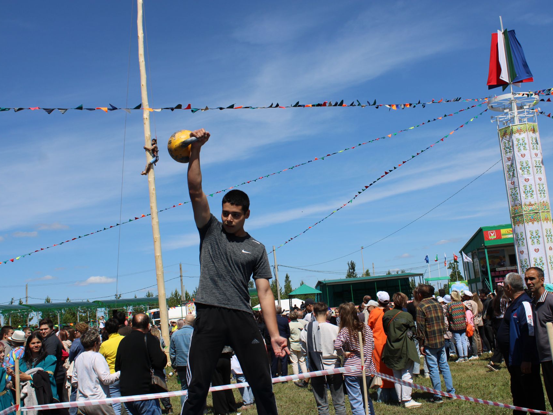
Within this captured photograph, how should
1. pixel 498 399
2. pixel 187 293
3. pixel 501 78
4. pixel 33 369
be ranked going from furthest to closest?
pixel 187 293, pixel 501 78, pixel 498 399, pixel 33 369

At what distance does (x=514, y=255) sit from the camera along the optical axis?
3823cm

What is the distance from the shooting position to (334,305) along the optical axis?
42439 millimetres

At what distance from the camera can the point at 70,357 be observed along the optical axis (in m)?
8.69

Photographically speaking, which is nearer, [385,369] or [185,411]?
[185,411]

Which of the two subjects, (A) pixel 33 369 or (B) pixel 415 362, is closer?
(A) pixel 33 369

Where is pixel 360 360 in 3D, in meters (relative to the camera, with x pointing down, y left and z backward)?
(2.16, -1.19, -7.17)

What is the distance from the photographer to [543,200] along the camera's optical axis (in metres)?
18.7

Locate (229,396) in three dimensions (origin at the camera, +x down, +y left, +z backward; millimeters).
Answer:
(3577, 892, -9609)

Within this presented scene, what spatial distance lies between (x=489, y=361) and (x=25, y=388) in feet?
32.2

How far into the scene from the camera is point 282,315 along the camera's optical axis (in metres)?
12.6

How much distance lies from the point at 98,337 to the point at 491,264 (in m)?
35.8

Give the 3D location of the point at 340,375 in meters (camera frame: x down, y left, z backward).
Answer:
(2.35, -0.90, -7.08)

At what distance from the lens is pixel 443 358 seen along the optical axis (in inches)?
356

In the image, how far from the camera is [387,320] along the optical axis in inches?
345

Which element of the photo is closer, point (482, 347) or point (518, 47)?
point (482, 347)

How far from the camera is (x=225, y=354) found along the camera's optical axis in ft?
29.3

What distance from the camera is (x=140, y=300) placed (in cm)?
4299

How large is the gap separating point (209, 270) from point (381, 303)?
643 cm

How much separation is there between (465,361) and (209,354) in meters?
11.2

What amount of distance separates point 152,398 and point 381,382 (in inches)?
158

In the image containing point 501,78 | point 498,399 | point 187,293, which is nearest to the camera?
point 498,399

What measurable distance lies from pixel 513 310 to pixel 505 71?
49.5 ft
